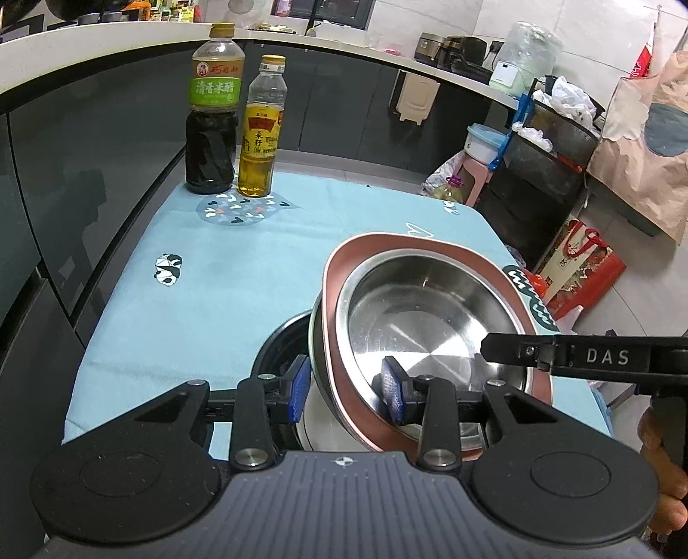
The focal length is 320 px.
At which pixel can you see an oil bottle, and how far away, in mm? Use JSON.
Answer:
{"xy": [260, 129], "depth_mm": 401}

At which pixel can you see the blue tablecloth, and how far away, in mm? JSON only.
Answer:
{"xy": [241, 275], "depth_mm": 348}

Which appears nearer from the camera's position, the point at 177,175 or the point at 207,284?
the point at 207,284

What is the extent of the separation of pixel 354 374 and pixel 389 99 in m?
1.802

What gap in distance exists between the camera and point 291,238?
41.7 centimetres

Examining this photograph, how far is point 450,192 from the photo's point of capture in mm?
1366

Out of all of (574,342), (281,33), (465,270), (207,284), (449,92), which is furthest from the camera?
(449,92)

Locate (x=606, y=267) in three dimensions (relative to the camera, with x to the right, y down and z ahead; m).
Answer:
(0.925, -0.073, 0.855)

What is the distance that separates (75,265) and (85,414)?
0.267 metres

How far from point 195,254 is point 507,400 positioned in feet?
1.182

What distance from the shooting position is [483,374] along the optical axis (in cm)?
18.6

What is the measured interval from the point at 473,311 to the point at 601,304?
1.139m

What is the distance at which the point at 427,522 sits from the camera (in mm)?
42

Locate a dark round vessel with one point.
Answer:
(280,348)

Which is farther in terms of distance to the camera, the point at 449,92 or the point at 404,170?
the point at 404,170

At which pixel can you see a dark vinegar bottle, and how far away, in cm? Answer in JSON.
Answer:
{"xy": [213, 112], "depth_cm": 36.9}

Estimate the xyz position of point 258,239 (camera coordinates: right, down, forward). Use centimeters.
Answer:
(-10.9, -6.3, 40.0)

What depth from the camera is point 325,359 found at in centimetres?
14.2

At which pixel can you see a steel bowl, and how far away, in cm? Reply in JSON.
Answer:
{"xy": [426, 327], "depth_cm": 19.9}

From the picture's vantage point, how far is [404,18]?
5.285ft

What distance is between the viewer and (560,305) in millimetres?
998

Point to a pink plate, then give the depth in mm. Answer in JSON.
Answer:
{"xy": [344, 262], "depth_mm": 179}

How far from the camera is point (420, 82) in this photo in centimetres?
139.2
